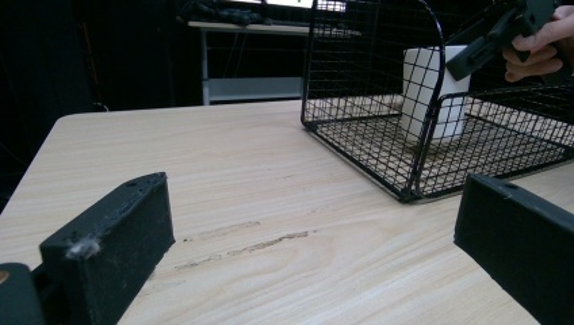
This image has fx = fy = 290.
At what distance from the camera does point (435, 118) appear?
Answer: 21.9cm
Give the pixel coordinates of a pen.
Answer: Not in this picture
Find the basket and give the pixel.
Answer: (418, 168)
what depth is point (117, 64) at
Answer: 163.9cm
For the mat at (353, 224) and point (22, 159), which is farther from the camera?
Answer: Not visible
